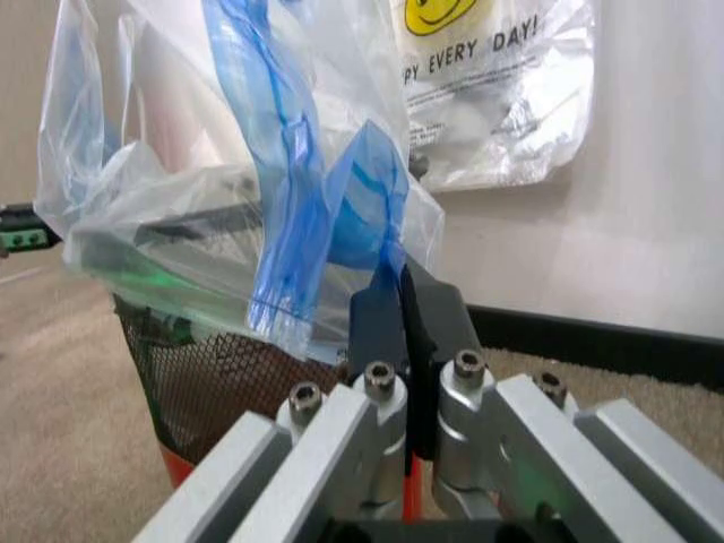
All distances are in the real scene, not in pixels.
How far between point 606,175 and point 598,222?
42 millimetres

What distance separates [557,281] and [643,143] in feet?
0.500

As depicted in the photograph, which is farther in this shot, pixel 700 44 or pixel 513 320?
pixel 513 320

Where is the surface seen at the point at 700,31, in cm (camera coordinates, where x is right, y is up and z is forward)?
(33.3, 17.8, 35.4)

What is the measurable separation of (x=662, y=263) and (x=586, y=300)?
3.32 inches

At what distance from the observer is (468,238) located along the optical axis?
547mm

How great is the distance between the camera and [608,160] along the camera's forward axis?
16.58 inches

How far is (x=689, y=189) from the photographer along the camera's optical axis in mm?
385

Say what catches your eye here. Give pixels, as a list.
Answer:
- bin (203, 385)

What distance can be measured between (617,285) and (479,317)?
18.1 centimetres

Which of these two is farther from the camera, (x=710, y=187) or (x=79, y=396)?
(x=79, y=396)

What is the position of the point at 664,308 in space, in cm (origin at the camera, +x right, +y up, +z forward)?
(35.7, -2.9, 42.3)

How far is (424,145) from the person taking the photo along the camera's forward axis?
492 mm

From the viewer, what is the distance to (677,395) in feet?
1.370

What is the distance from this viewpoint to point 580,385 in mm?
462

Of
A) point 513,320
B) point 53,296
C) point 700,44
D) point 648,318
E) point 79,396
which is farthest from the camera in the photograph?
point 53,296

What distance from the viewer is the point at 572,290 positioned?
0.478 meters

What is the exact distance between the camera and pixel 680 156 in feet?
1.258
